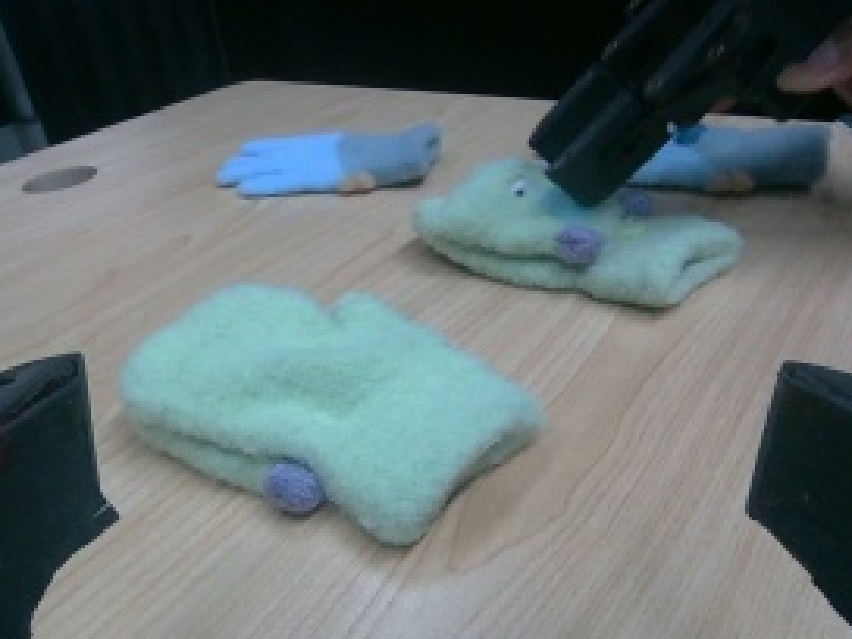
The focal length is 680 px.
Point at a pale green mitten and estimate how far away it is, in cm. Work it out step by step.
Position in the image: (634, 258)
Edges: (436, 198), (713, 277)
Size in the image = sqrt((713 - 436)^2 + (277 - 198)^2) = 288 px
True size: about 10.9 cm
Depth = focal length * true size / size in the image = 680 * 10.9 / 288 = 25.7 cm
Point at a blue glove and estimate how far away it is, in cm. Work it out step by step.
Position in the image: (317, 164)
Edges: (220, 173), (435, 154)
Size in the image = sqrt((435 - 220)^2 + (173 - 154)^2) = 216 px
True size: about 12.8 cm
Depth = focal length * true size / size in the image = 680 * 12.8 / 216 = 40.3 cm
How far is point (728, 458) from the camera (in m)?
0.179
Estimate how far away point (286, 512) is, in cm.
18.1
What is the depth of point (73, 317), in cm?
28.7
